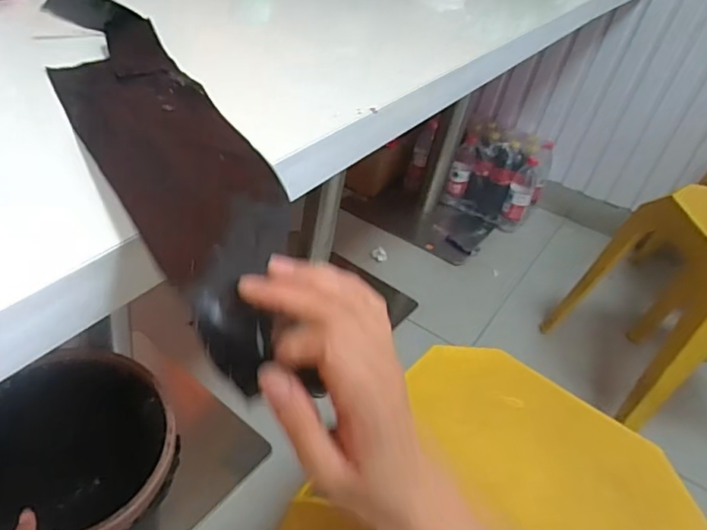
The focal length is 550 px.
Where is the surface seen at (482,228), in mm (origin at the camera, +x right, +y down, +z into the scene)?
(383, -123, 1829)

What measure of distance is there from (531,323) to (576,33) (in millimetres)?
919

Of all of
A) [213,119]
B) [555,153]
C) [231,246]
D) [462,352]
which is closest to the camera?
[231,246]

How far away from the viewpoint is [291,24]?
101.3 centimetres

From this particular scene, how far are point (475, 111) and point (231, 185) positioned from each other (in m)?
1.734

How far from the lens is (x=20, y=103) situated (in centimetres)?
58.8

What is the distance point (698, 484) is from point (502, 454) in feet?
3.151

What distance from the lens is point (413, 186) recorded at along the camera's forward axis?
1.822 m

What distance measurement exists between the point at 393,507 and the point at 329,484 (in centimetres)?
4.0

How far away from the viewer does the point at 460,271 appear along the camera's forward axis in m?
1.605

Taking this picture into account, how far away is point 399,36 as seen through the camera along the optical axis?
1071 mm

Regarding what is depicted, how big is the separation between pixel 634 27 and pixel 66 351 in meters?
1.721

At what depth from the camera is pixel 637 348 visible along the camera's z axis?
1.496 m

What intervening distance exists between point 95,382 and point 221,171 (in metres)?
0.641

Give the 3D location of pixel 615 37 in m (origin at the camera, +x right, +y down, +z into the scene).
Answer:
(0.736, -0.669, 1.721)

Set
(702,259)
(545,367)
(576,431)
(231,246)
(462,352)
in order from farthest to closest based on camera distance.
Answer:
(545,367)
(702,259)
(462,352)
(576,431)
(231,246)

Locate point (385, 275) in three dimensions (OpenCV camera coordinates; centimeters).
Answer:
(7.3, 2.1, 155.8)

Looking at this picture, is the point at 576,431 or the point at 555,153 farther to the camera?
the point at 555,153

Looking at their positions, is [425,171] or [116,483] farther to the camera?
[425,171]

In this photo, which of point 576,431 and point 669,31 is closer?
point 576,431

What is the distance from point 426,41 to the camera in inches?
43.07

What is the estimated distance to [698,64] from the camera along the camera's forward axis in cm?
169.3

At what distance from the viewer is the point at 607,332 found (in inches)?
60.55
